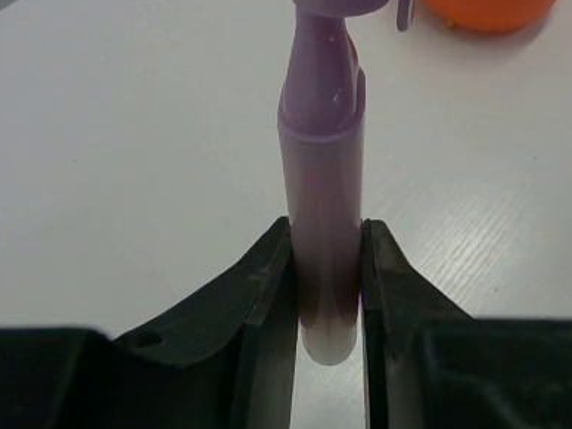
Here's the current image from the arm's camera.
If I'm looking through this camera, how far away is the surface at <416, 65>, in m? About 0.491 meters.
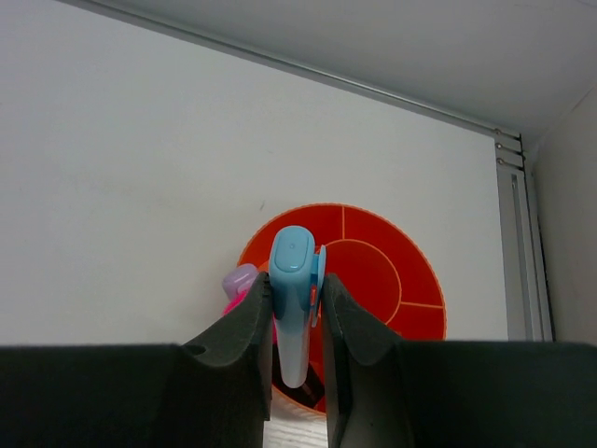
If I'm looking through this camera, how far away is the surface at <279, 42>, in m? About 0.523 meters.
